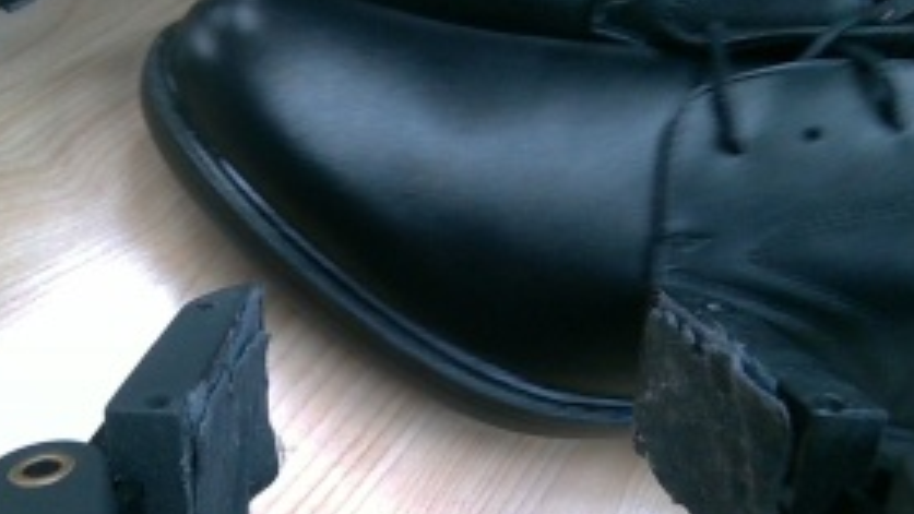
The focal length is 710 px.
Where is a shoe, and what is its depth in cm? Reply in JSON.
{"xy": [493, 181], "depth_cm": 16.9}
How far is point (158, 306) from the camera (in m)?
0.191
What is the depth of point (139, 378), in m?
0.078
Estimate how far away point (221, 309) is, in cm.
9.6
